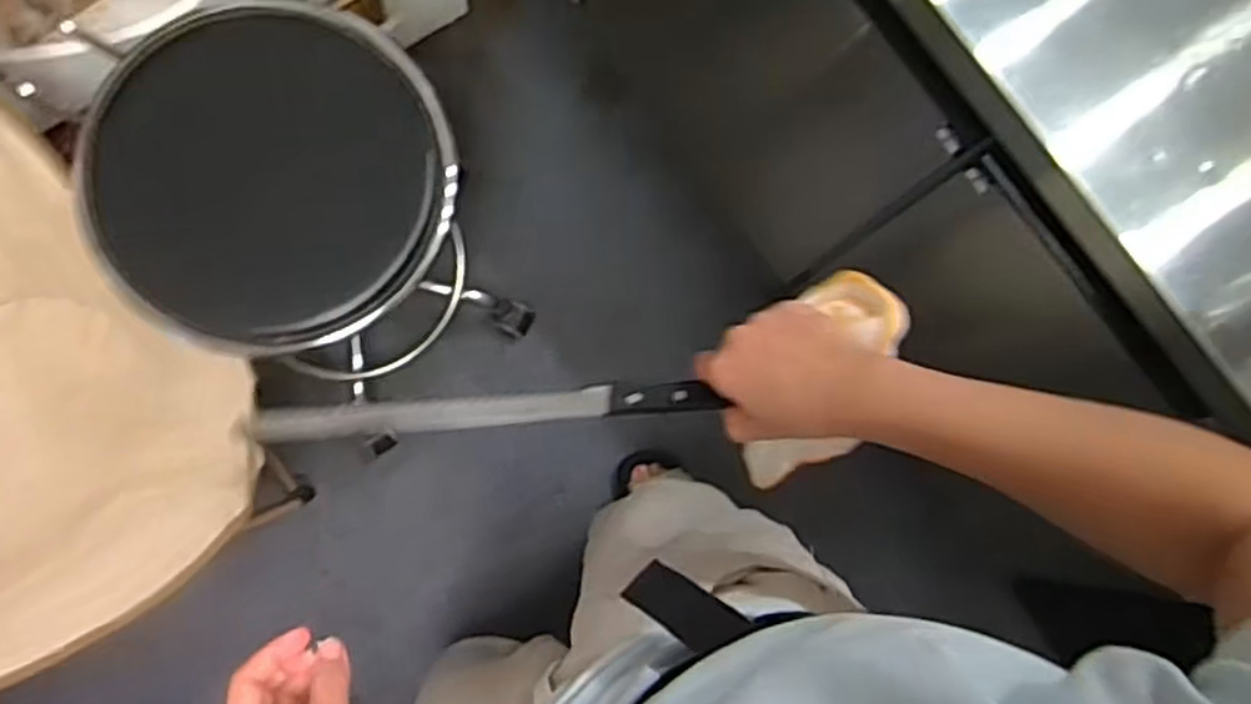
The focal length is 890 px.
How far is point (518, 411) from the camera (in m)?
0.571
